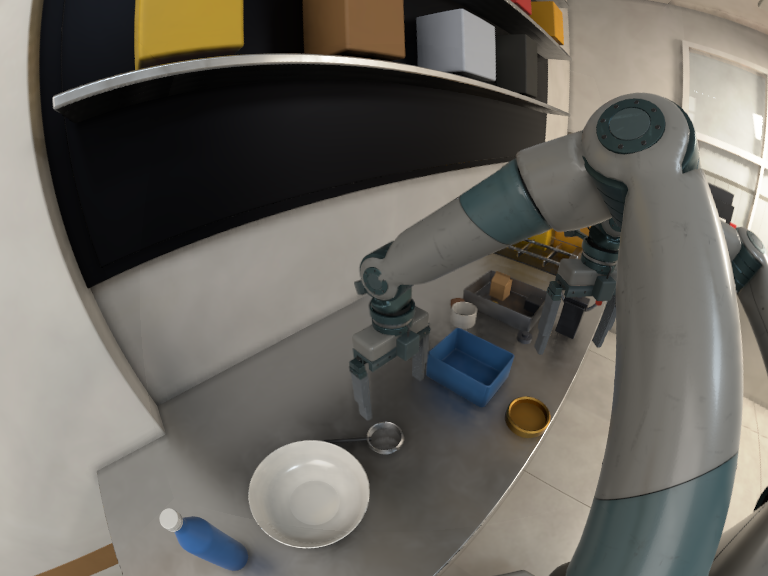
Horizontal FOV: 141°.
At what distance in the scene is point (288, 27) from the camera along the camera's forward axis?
0.529 m

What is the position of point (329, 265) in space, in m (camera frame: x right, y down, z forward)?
(-0.169, -0.070, 0.955)

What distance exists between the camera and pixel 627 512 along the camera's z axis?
91 mm

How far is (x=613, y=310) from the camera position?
458mm

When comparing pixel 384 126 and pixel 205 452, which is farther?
pixel 384 126

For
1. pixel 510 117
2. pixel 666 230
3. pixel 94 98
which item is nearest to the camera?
pixel 666 230

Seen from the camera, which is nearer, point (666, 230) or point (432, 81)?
point (666, 230)

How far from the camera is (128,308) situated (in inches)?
21.54

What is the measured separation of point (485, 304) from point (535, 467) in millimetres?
1028

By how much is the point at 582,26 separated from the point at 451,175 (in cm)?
255.7

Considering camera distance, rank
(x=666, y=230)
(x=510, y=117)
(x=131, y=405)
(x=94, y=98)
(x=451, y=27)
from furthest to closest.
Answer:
1. (x=510, y=117)
2. (x=451, y=27)
3. (x=131, y=405)
4. (x=94, y=98)
5. (x=666, y=230)

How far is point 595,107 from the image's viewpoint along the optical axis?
2.079m

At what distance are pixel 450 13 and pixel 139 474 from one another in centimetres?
150.2

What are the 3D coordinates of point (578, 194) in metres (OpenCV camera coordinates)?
(0.156, -0.075, 0.208)

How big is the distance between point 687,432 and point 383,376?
28.89 inches

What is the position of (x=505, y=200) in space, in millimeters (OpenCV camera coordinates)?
(111, -80, 262)

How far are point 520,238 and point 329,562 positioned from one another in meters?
0.579

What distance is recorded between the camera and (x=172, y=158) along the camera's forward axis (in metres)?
0.494

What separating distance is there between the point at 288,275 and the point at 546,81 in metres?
2.077

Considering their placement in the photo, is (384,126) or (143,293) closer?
(143,293)

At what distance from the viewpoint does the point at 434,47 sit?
0.770 m

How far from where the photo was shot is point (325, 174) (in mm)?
783

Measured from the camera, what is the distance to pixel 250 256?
2.463ft
